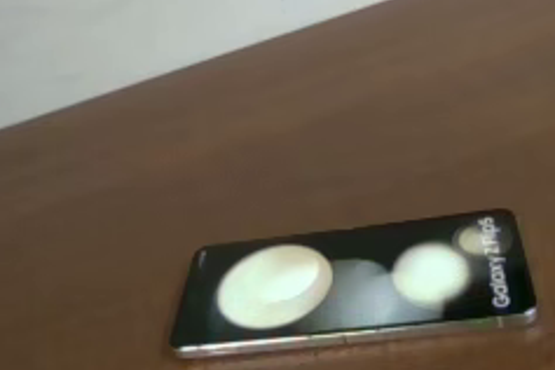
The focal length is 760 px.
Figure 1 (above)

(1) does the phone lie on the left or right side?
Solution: right
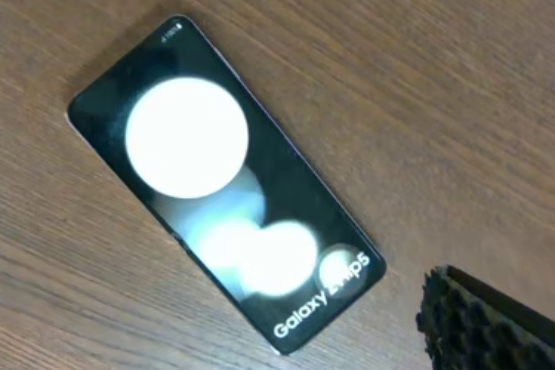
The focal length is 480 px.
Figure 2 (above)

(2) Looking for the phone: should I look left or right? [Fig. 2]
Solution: left
